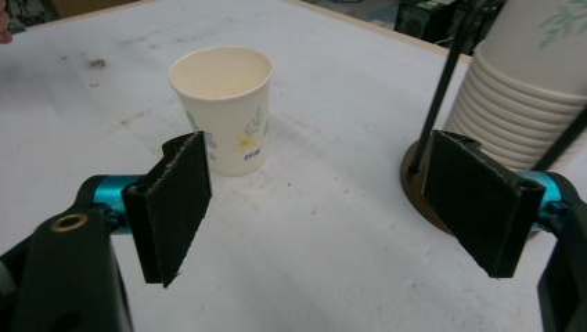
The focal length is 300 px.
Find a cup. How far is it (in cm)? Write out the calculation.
Location: (220, 75)
Edge pixels: (220, 46), (220, 173)
Size in pixels = 173 - 46 = 127 px
Physical size ≈ 9.9 cm
Distance = focal length × physical size / size in pixels = 300 × 9.9 / 127 = 23.4 cm
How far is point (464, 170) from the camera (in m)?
0.086
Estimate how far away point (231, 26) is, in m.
0.466
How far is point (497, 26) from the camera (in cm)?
15.4
